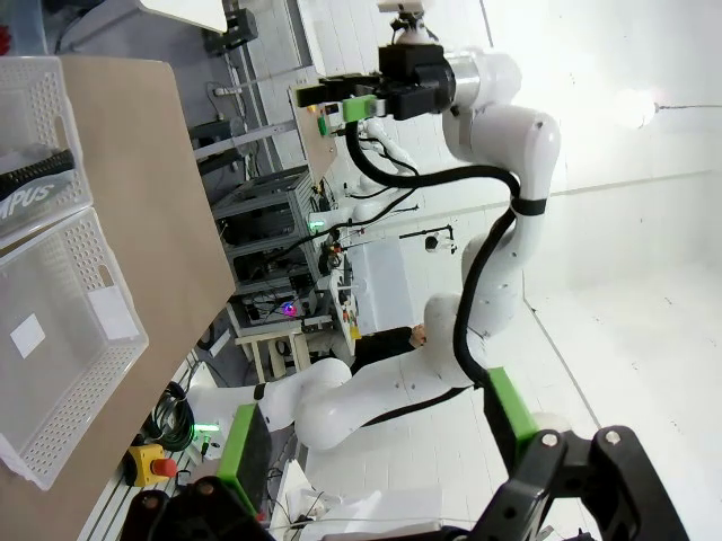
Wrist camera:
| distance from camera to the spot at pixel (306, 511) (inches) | 44 |
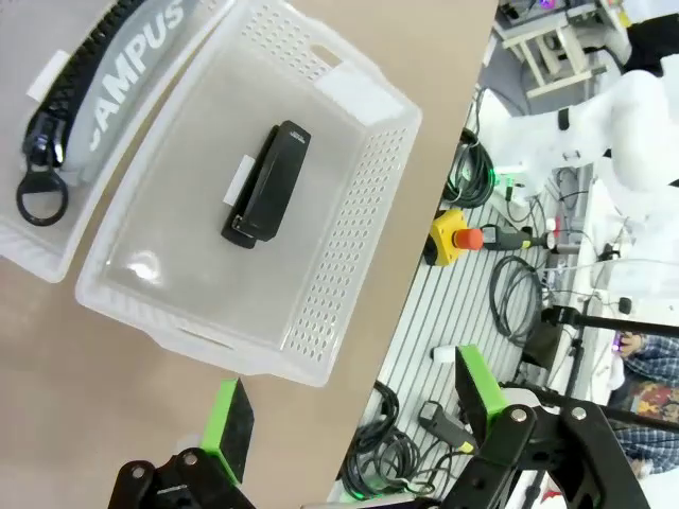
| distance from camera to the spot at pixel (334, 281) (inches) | 14 |
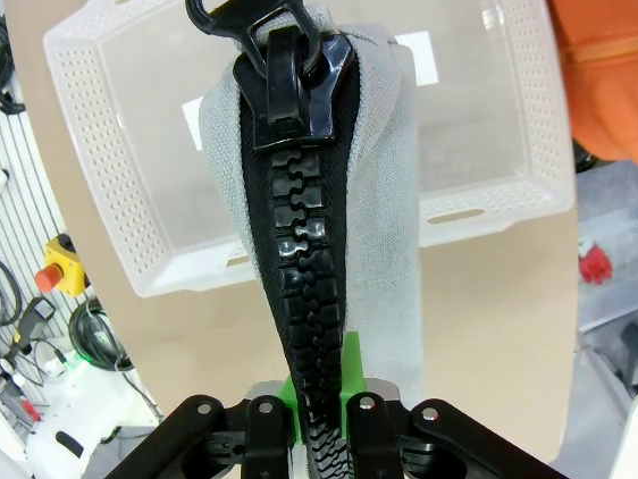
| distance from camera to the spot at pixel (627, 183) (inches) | 47 |
